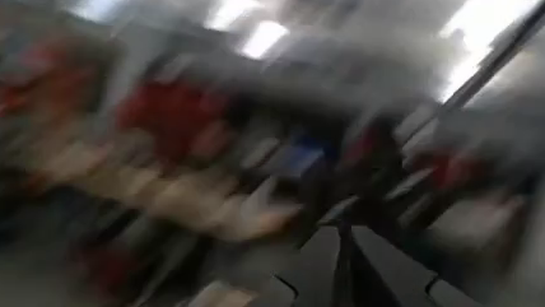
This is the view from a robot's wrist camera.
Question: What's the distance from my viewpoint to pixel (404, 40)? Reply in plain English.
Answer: Pixel (404, 40) sits about 290 cm away.

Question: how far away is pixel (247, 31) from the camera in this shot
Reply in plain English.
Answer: That's 313 cm.

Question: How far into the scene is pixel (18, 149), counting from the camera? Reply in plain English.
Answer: Its depth is about 323 cm.

